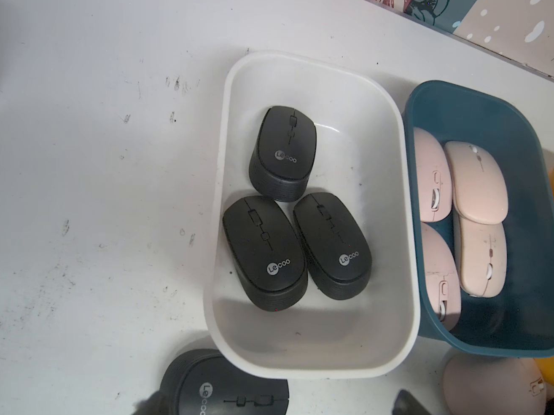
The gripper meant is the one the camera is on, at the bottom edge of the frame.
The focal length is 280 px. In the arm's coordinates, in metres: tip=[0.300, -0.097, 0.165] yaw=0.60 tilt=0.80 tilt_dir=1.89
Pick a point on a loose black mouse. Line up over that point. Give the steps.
Loose black mouse: at (226, 403)
Going straight down, the gripper lands at: (240, 372)
Offset right in the image ≈ -0.004 m
Offset up in the image ≈ -0.023 m
Image right, in the arm's axes = (cos(yaw), sin(yaw)) = (cos(0.60), sin(0.60)) = (0.825, 0.565)
Image up, in the arm's axes = (-sin(yaw), cos(yaw)) = (-0.565, 0.825)
Move = offset right × image right + offset up × image up = -0.004 × (0.825, 0.565) + (-0.023) × (-0.565, 0.825) = (0.010, -0.021) m
New position = tip + move = (0.300, -0.097) + (0.010, -0.021) = (0.310, -0.118) m
Length of the move = √(0.010² + (-0.021)²) = 0.023 m
Lined up before moving (within 0.02 m)? 0.023 ≥ 0.02, so no
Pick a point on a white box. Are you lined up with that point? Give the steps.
White box: at (220, 170)
Going straight down, the gripper lands at: (240, 372)
Offset right in the image ≈ -0.020 m
Offset up in the image ≈ 0.127 m
Image right, in the arm's axes = (cos(yaw), sin(yaw)) = (cos(0.60), sin(0.60)) = (0.825, 0.565)
Image up, in the arm's axes = (-sin(yaw), cos(yaw)) = (-0.565, 0.825)
Move = offset right × image right + offset up × image up = -0.020 × (0.825, 0.565) + 0.127 × (-0.565, 0.825) = (-0.088, 0.093) m
New position = tip + move = (0.300, -0.097) + (-0.088, 0.093) = (0.212, -0.004) m
Length of the move = √((-0.088)² + 0.093²) = 0.128 m
Lined up (within 0.02 m)? 0.128 ≥ 0.02, so no
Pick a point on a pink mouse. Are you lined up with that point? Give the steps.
Pink mouse: at (490, 389)
Going straight down, the gripper lands at: (240, 372)
Offset right in the image ≈ 0.230 m
Offset up in the image ≈ -0.024 m
Image right, in the arm's axes = (cos(yaw), sin(yaw)) = (cos(0.60), sin(0.60)) = (0.825, 0.565)
Image up, in the arm's axes = (-sin(yaw), cos(yaw)) = (-0.565, 0.825)
Move = offset right × image right + offset up × image up = 0.230 × (0.825, 0.565) + (-0.024) × (-0.565, 0.825) = (0.203, 0.110) m
New position = tip + move = (0.300, -0.097) + (0.203, 0.110) = (0.503, 0.013) m
Length of the move = √(0.203² + 0.110²) = 0.231 m
Lined up (within 0.02 m)? 0.231 ≥ 0.02, so no
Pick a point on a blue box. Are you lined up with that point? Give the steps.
Blue box: at (533, 242)
Going straight down, the gripper lands at: (240, 372)
Offset right in the image ≈ 0.304 m
Offset up in the image ≈ 0.107 m
Image right, in the arm's axes = (cos(yaw), sin(yaw)) = (cos(0.60), sin(0.60)) = (0.825, 0.565)
Image up, in the arm's axes = (-sin(yaw), cos(yaw)) = (-0.565, 0.825)
Move = offset right × image right + offset up × image up = 0.304 × (0.825, 0.565) + 0.107 × (-0.565, 0.825) = (0.190, 0.260) m
New position = tip + move = (0.300, -0.097) + (0.190, 0.260) = (0.490, 0.163) m
Length of the move = √(0.190² + 0.260²) = 0.322 m
Lined up (within 0.02 m)? 0.322 ≥ 0.02, so no
